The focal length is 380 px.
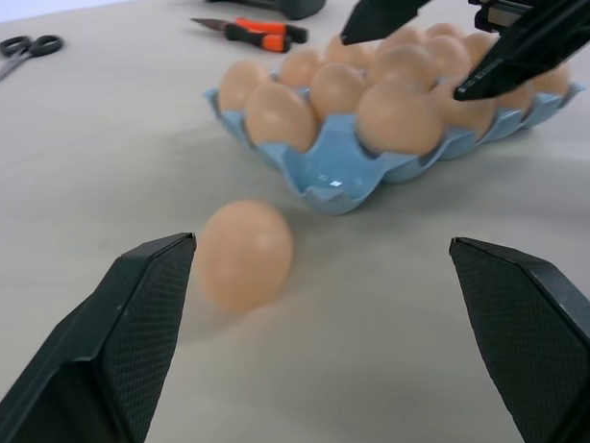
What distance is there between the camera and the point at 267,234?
0.168 metres

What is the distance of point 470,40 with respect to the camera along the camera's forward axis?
27.9 centimetres

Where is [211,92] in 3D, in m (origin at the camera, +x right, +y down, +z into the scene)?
(-0.056, -0.088, 0.258)

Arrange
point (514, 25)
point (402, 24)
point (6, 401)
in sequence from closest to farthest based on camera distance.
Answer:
point (6, 401), point (514, 25), point (402, 24)

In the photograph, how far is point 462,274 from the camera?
9.7cm

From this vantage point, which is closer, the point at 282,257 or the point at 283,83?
the point at 282,257

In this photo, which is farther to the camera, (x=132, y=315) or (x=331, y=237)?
(x=331, y=237)

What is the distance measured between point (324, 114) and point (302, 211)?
61mm

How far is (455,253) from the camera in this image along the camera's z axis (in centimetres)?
10.2

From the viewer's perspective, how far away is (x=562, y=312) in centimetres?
6.2

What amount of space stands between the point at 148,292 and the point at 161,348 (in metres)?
0.014

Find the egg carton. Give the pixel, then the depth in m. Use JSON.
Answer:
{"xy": [336, 175], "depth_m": 0.213}

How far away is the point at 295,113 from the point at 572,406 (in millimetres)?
185

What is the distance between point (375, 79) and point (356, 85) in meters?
0.028

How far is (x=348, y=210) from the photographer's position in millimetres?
210

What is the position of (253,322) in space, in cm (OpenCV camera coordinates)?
(-1.8, 4.3, 16.0)

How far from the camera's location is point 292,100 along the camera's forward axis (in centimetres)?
21.6

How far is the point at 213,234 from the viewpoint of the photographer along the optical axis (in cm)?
16.6
